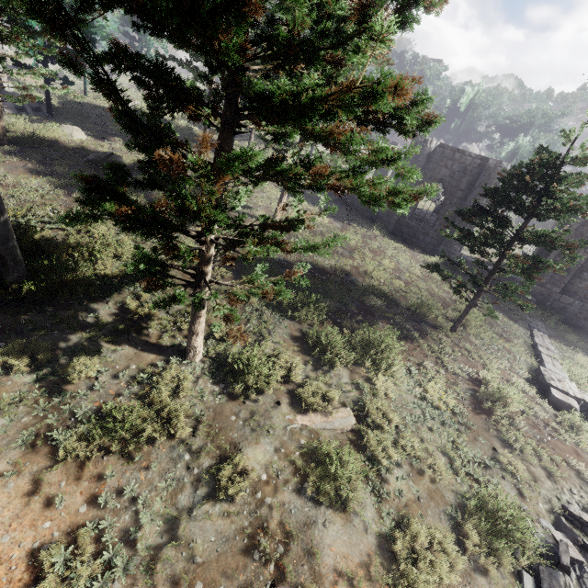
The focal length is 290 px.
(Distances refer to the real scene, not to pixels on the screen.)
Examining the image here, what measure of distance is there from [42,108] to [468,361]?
96.8 ft

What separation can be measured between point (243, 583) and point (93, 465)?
3.15 m

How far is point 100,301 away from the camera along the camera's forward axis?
8023 millimetres

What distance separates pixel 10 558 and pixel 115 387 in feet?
9.25

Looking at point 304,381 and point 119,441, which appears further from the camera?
point 304,381

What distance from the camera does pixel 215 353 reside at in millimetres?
7809

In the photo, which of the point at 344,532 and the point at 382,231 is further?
the point at 382,231

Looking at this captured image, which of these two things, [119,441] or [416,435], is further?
[416,435]

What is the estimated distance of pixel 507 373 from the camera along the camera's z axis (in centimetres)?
1168

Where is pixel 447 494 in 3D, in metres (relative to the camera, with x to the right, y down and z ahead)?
(3.53, 4.60, 6.73)

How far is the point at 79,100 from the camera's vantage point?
26141mm

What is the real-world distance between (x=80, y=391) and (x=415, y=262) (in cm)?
1729

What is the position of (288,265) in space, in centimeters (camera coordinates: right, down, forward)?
(-26, -127, 1290)

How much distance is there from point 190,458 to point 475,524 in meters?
6.17

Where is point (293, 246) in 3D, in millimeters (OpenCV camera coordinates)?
(-9, -920, 5715)

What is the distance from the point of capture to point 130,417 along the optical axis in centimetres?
561

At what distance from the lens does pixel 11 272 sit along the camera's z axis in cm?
716

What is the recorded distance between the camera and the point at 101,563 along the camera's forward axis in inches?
167

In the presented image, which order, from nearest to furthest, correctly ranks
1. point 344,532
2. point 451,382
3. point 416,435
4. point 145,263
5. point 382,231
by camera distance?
point 145,263 < point 344,532 < point 416,435 < point 451,382 < point 382,231

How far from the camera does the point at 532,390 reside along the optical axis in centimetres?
1079

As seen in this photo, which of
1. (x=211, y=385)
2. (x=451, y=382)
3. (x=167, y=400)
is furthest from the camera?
(x=451, y=382)

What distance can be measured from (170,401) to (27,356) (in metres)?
3.09

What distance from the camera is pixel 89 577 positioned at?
410cm
